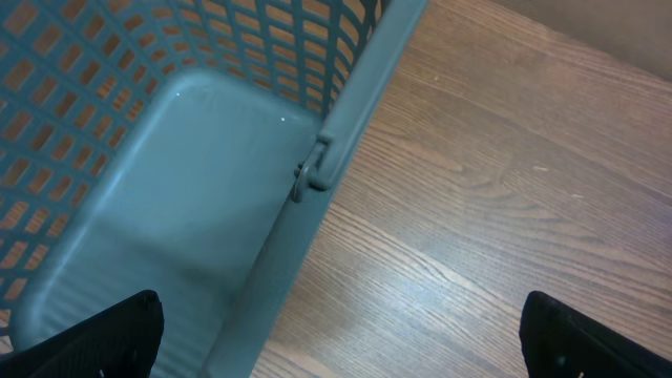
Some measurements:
How far ahead of the fingertips is the basket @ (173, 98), measured along the gripper's pointing direction in inches? Tell me briefly.

14.0 in in the pointing direction.

Which side of the fingers is the basket on, and how far over in inches? Tell me briefly.

Roughly 8.0 in left.

